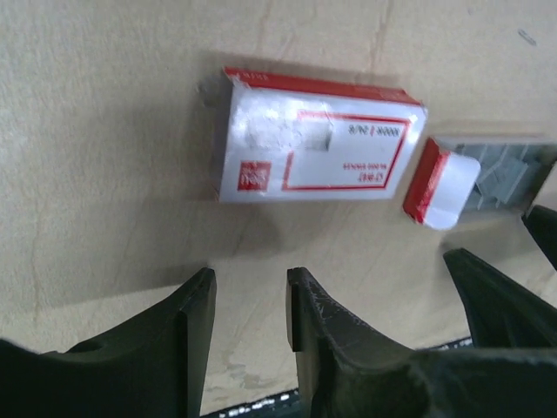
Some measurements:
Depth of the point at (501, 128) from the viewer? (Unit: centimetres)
17.0 cm
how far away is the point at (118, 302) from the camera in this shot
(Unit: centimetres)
14.3 cm
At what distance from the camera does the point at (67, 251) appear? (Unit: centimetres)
12.3 cm
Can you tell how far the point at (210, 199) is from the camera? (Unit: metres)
0.133 m
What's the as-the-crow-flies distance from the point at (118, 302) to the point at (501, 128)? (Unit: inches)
7.1 in
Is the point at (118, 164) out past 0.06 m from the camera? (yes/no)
yes
